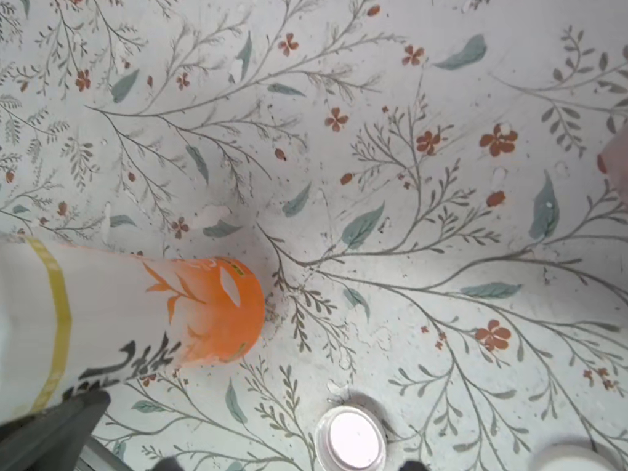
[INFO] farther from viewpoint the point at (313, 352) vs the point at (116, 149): the point at (116, 149)
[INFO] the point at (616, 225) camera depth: 8.1 in
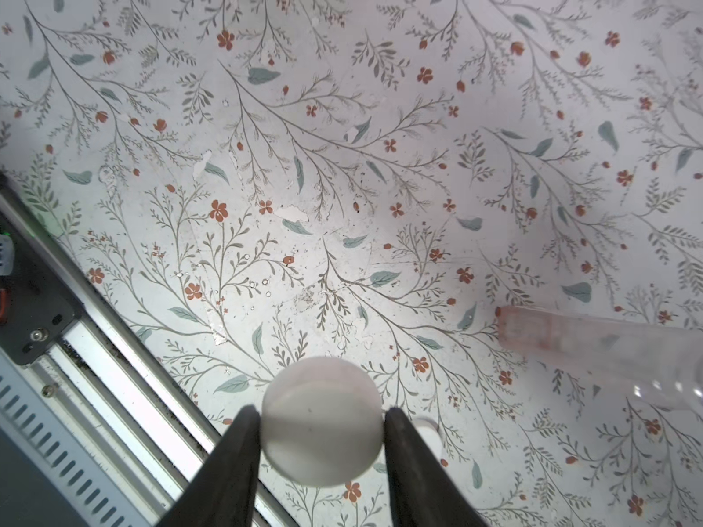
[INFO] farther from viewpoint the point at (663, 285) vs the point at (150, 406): the point at (663, 285)
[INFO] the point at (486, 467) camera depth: 12.3 in
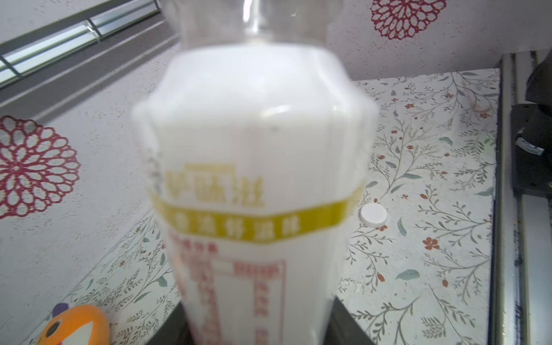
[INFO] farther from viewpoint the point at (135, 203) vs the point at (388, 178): the point at (135, 203)
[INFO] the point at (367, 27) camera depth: 22.0 in
